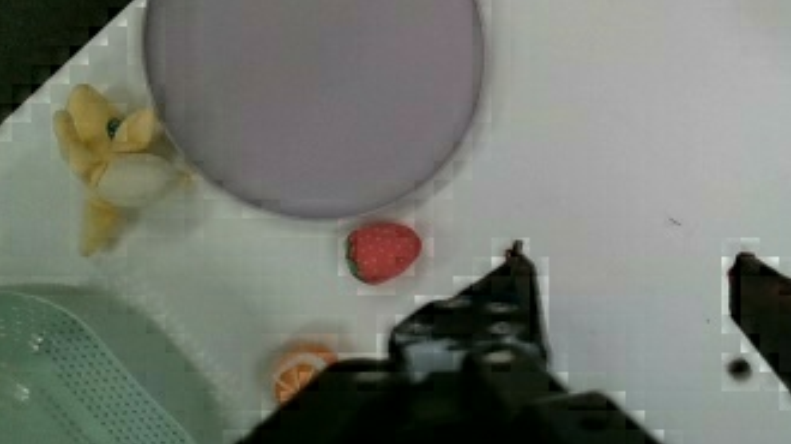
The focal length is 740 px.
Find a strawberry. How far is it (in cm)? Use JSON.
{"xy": [382, 253], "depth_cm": 48.8}
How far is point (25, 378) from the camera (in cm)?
47.9
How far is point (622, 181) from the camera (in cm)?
50.5
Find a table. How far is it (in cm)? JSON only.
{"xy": [693, 90], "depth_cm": 51.1}
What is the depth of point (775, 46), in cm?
51.5
